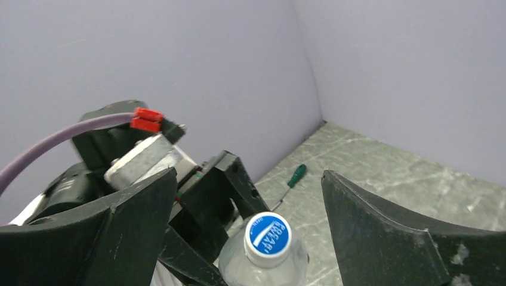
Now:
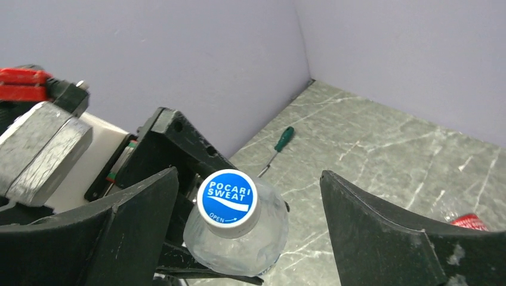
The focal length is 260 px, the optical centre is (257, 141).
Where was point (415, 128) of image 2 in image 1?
[423, 169]
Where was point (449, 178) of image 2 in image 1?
[458, 217]
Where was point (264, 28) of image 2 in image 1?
[280, 75]
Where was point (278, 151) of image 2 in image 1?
[291, 187]
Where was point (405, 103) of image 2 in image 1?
[412, 144]
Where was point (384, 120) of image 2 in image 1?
[393, 160]
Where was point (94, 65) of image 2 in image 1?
hidden
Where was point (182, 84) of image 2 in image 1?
[205, 122]
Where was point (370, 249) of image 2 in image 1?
on the gripper
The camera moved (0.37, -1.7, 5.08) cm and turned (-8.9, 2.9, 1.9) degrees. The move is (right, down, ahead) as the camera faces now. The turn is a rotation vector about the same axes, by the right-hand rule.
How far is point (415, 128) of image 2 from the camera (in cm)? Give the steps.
Match in image 1: (423, 169)
Lens distortion: small
Corrected for the turn = (423, 169) rotated by (8.9, -2.9, -1.9) degrees = (405, 123)
Parallax in x = 405 − 415 = -10 px
Pixels from centre = 405 − 257 = 148 px
Depth = (focal length × move right − pixels from centre × move ahead) ÷ parallax = (260 × 0.37 − 148 × 5.08) ÷ (-10) = (96.2 − 751.84) ÷ (-10) = -655.64 ÷ (-10) = 65.6 cm
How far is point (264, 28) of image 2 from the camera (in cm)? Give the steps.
Match in image 1: (280, 75)
Lens distortion: small
Corrected for the turn = (280, 75) rotated by (8.9, -2.9, -1.9) degrees = (265, 30)
Parallax in y = 30 − 28 = 2 px, too small to triangulate
Depth by eye ≈ 73.6 cm
